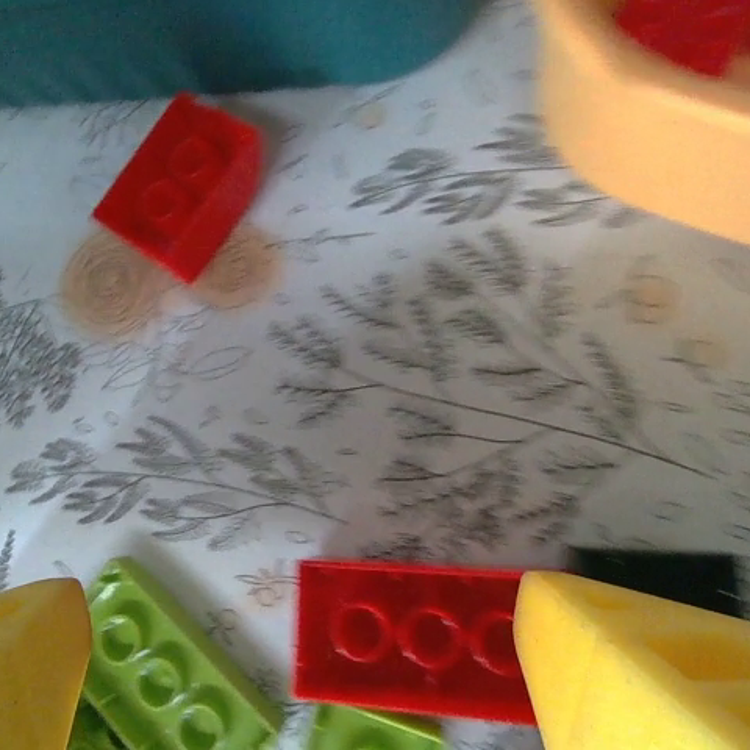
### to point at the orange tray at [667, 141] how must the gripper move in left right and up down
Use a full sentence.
The planar move that aligns the end effector with the orange tray is 7.5 centimetres to the right and 6.3 centimetres up.

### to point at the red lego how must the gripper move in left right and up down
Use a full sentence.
The planar move that aligns the end effector with the red lego is 2.7 centimetres to the right and 4.3 centimetres down.

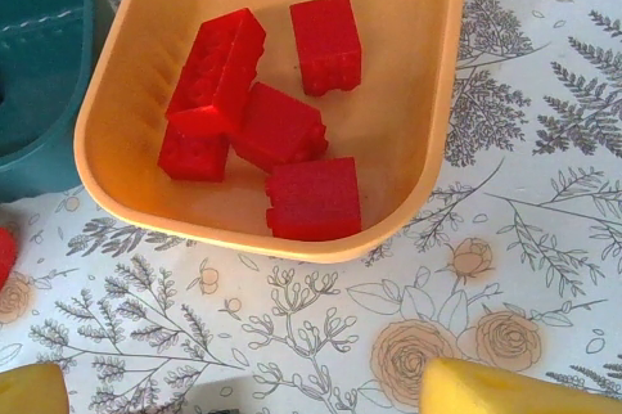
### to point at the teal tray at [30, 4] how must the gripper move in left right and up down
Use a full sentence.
The planar move that aligns the end effector with the teal tray is 14.2 centimetres to the left and 4.6 centimetres up.

